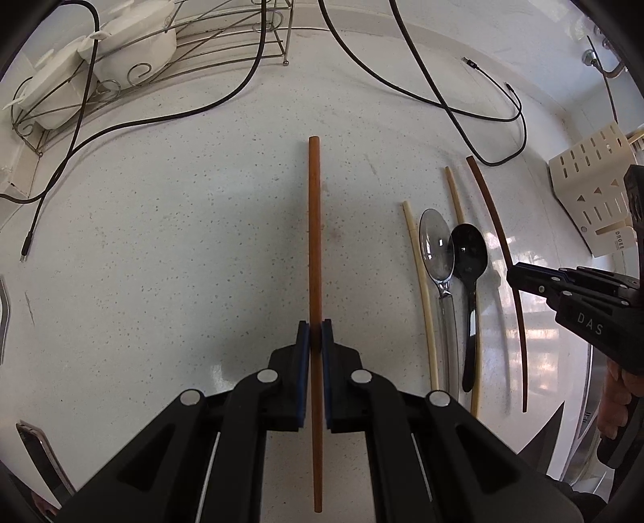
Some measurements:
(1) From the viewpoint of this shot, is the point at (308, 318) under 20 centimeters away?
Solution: Yes.
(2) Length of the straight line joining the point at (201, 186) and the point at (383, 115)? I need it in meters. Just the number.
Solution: 0.160
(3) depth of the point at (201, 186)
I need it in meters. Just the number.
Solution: 0.144
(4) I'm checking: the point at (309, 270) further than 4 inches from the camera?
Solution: Yes.
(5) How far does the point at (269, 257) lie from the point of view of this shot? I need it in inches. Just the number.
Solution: 5.7
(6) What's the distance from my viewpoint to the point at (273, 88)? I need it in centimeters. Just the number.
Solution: 16.7
